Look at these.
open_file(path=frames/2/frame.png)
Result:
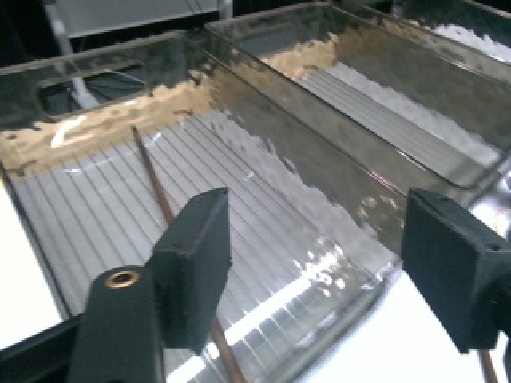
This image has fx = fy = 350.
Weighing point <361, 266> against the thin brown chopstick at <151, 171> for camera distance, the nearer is point <361, 266>.
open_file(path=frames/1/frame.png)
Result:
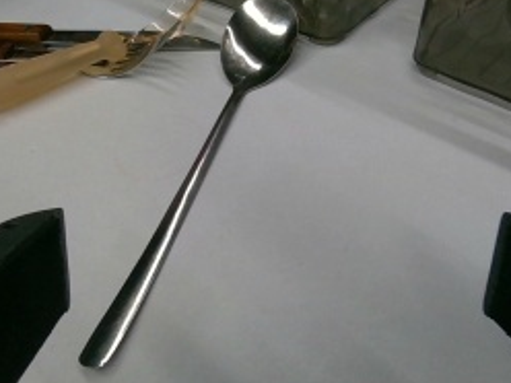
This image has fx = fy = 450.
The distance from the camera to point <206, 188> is 0.173 metres.
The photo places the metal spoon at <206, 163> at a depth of 0.180 metres.
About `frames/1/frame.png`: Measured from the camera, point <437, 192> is 0.161 metres away.
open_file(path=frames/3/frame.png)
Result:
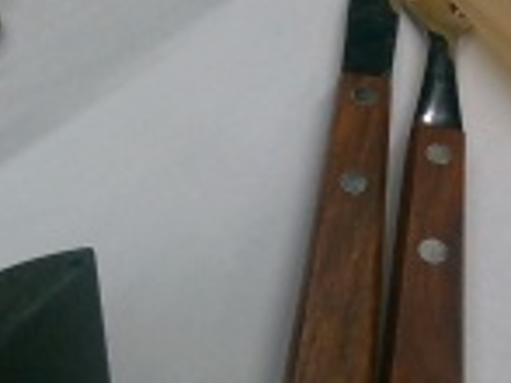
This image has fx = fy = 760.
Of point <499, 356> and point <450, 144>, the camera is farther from point <450, 144>.
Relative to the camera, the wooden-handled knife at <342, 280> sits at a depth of 0.141 metres.
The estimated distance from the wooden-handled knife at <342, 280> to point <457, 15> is 0.096 metres.
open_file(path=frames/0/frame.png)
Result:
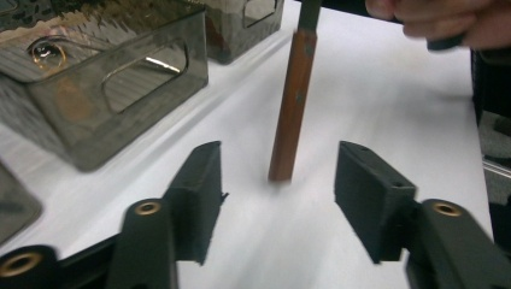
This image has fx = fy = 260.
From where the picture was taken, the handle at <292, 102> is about 0.153 metres away.
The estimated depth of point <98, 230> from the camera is 0.161 metres.
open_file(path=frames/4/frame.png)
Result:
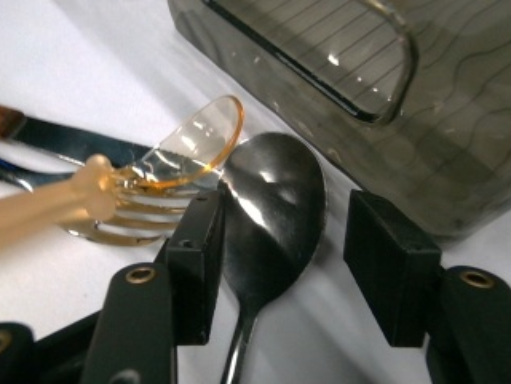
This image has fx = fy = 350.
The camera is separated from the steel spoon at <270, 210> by 0.095 metres.
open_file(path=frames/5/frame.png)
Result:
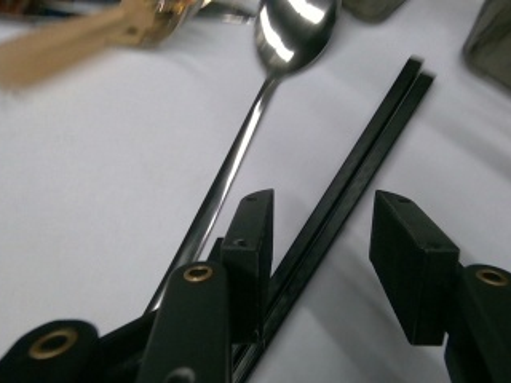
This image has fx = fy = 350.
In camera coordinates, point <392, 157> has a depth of 0.127 metres.
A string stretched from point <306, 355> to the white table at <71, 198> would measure 0.109 metres.
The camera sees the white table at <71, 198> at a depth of 0.147 metres.
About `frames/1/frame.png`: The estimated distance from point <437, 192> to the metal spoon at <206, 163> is 0.087 metres.
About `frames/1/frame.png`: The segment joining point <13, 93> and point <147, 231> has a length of 0.111 metres.
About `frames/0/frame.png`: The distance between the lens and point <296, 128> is 0.160 metres.
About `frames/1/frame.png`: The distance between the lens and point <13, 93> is 0.210 metres.
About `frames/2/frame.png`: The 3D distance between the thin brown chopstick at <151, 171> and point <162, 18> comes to 1.517 metres.
